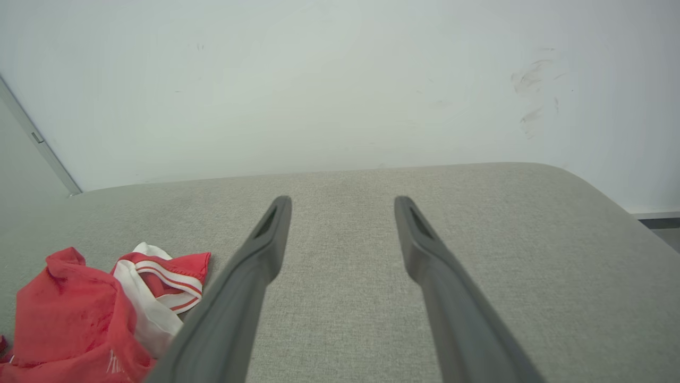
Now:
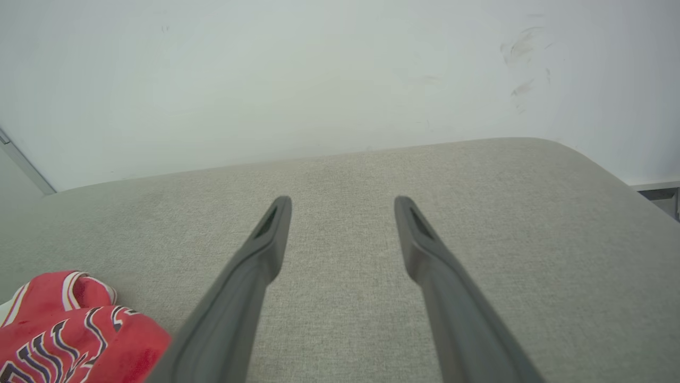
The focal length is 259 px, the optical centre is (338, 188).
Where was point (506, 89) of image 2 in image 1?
[515, 115]
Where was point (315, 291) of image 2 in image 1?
[336, 294]
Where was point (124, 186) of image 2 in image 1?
[153, 190]
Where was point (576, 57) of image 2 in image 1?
[583, 88]
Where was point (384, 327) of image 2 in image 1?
[398, 329]
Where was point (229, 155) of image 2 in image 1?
[249, 164]
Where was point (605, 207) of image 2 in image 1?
[604, 232]
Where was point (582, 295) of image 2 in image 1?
[578, 310]
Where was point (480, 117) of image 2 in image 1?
[490, 141]
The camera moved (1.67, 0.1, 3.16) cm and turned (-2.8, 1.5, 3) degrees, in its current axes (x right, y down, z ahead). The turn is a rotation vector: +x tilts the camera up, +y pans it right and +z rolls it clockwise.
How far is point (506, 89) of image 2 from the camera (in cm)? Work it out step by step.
Same point in image 1: (515, 115)
Lens distortion: small
Corrected for the turn = (515, 115) rotated by (2.8, -1.5, -3) degrees = (504, 93)
Parallax in y = 93 - 89 = 4 px, too small to triangulate
Estimated depth: about 56.2 cm
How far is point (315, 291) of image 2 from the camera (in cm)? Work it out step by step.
Same point in image 1: (336, 294)
Lens distortion: small
Corrected for the turn = (336, 294) rotated by (2.8, -1.5, -3) degrees = (334, 280)
Parallax in x = 334 - 315 = 19 px
Pixels from centre = 334 - 338 = -4 px
Depth = (focal length * move right - pixels from centre * move ahead) / parallax = (259 * 1.67 - (-4) * 3.16) / 19 = (432.53 - (-12.64)) / 19 = 445.17 / 19 = 23.4 cm
